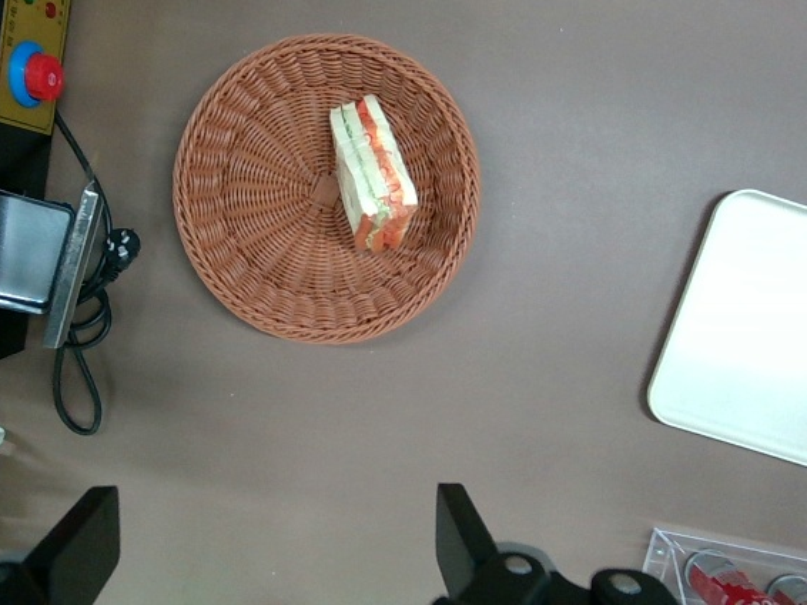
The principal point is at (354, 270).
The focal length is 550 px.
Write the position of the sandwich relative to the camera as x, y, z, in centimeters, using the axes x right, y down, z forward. (1.5, -7.9, 47.1)
